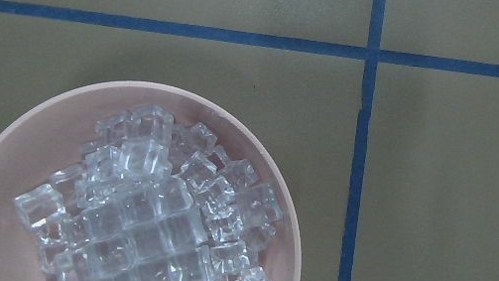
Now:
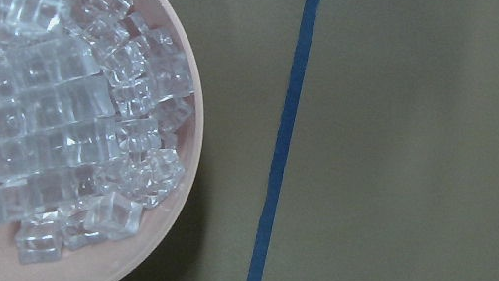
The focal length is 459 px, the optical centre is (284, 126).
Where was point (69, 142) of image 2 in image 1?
[172, 269]
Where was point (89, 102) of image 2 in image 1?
[188, 232]
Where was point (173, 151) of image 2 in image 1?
[260, 268]
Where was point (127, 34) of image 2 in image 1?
[215, 167]
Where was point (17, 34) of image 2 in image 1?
[122, 176]
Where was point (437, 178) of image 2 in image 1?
[493, 269]
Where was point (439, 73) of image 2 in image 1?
[483, 173]
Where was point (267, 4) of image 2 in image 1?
[324, 124]
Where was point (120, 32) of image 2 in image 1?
[211, 167]
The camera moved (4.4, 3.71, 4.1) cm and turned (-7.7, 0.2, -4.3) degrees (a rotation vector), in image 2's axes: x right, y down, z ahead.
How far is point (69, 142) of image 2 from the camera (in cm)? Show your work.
Match in image 1: (172, 269)
Lens distortion: small
With the camera's turn undone = (172, 269) rotated by (7.7, -0.2, 4.3) degrees = (166, 195)
Disparity in x = 166 − 69 = 97 px
Pixels from centre = 166 − 284 = -118 px
Depth = (focal length × move right − pixels from centre × move ahead) ÷ disparity = (459 × 4.4 − (-118) × 4.1) ÷ 97 = (2019.6 − (-483.8)) ÷ 97 = 2503.4 ÷ 97 = 25.8 cm
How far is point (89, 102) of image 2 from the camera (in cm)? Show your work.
Match in image 1: (188, 232)
Lens distortion: small
With the camera's turn undone = (188, 232) rotated by (7.7, -0.2, 4.3) degrees = (183, 161)
Disparity in x = 183 − 89 = 94 px
Pixels from centre = 183 − 284 = -101 px
Depth = (focal length × move right − pixels from centre × move ahead) ÷ disparity = (459 × 4.4 − (-101) × 4.1) ÷ 94 = (2019.6 − (-414.1)) ÷ 94 = 2433.7 ÷ 94 = 25.9 cm
